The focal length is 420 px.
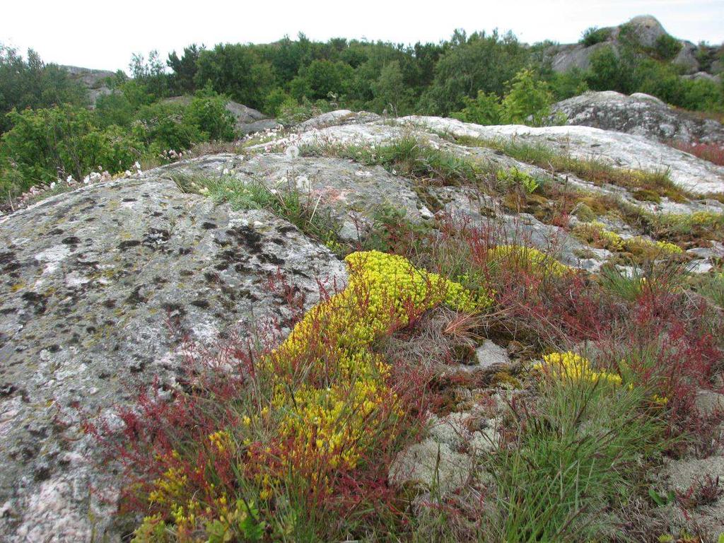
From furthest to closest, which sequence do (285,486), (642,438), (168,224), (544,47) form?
(544,47), (168,224), (642,438), (285,486)

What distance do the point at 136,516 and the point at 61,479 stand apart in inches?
14.7

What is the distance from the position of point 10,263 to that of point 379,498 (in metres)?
2.99

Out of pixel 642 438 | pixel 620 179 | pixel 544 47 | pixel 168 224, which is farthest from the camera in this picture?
pixel 544 47

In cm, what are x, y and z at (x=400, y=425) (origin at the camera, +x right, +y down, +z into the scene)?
(20, 82, 219)

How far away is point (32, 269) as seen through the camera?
2.90m

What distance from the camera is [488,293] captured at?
342 centimetres

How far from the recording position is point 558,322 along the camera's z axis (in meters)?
3.18

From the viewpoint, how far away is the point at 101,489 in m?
1.83

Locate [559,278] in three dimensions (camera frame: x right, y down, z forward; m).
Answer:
(1.68, 0.06, 3.53)

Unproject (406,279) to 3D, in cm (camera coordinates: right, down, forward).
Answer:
(35, 6, 329)

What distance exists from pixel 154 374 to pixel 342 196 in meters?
2.74

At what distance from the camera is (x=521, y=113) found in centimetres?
1556

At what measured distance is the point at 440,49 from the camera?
44531mm

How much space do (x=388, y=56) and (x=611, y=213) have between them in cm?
4358

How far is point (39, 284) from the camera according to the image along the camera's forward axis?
2783 millimetres

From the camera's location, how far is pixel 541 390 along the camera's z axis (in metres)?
2.46

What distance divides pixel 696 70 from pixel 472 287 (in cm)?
6280

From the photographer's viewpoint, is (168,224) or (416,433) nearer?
(416,433)

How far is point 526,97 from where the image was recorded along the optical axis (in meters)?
15.4

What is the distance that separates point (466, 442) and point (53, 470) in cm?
195

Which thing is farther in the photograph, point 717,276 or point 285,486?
point 717,276

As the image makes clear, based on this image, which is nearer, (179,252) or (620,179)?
(179,252)
